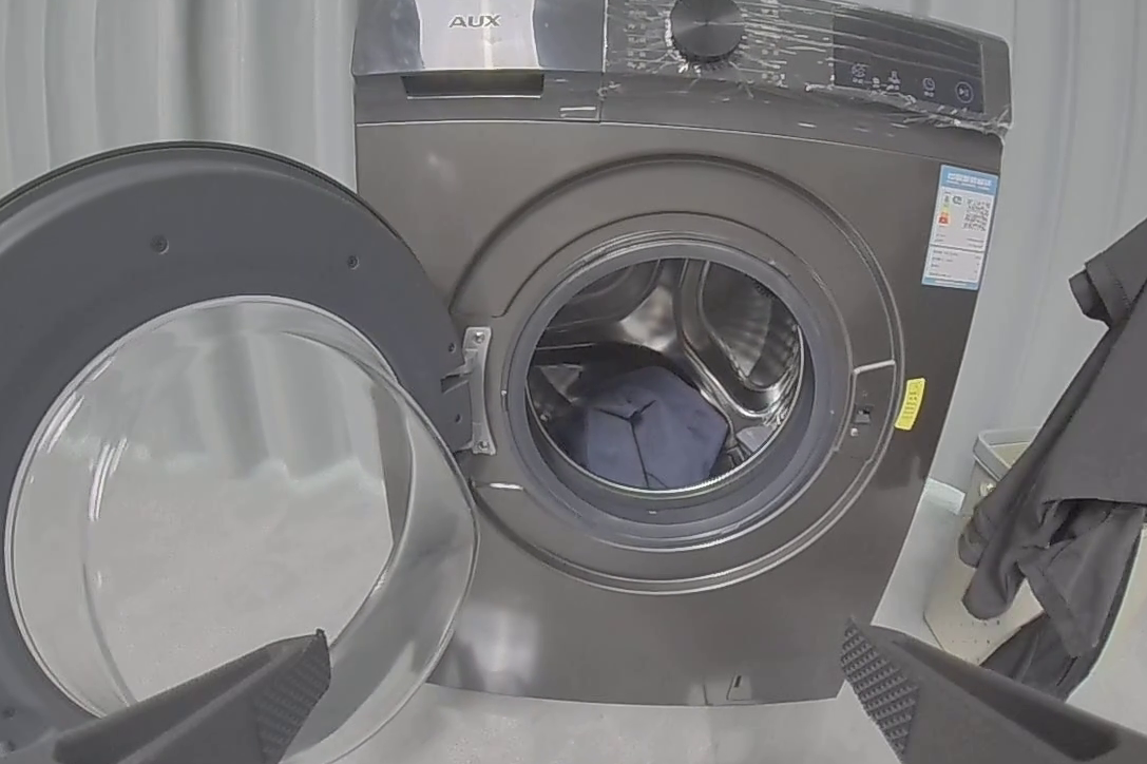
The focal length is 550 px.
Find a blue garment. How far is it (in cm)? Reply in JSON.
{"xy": [641, 430], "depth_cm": 75.7}
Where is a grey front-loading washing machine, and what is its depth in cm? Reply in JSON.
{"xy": [739, 193], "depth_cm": 44.6}
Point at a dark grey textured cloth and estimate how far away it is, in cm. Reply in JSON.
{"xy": [1020, 536], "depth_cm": 39.0}
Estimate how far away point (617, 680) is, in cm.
65.9
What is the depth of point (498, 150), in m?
0.437
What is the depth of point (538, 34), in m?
0.396
